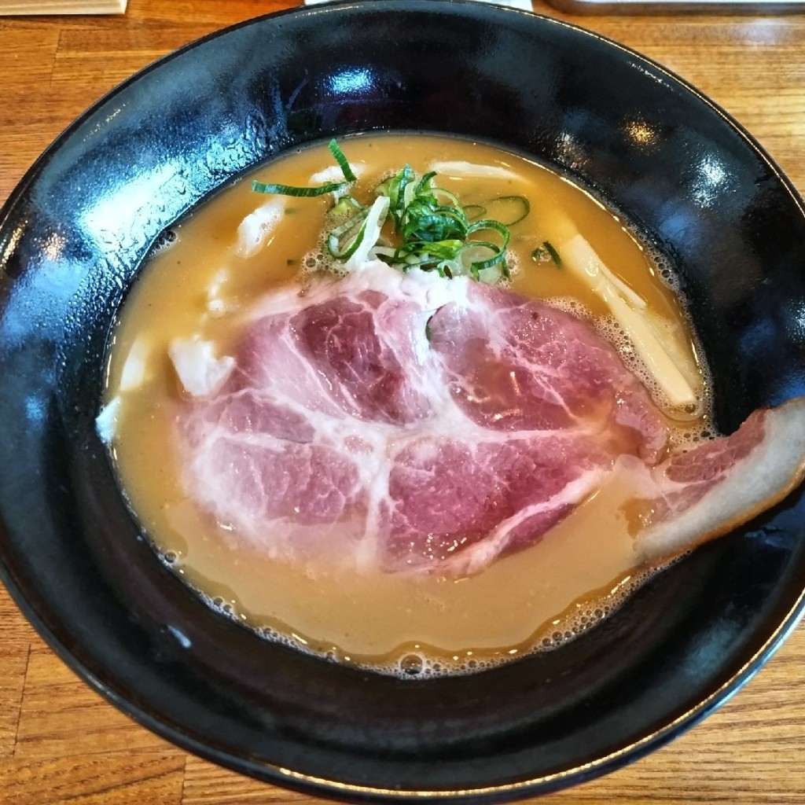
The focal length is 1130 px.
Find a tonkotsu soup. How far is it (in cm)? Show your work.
Location: (288, 260)
Edges: (109, 362), (703, 439)
Size in the image = sqrt((703 - 109)^2 + (439 - 362)^2) = 599 px
True size: about 15.0 cm
Depth = focal length * true size / size in the image = 1130 * 15.0 / 599 = 28.3 cm
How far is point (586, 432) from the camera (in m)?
0.280
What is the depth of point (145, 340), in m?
0.290
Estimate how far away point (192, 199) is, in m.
0.307
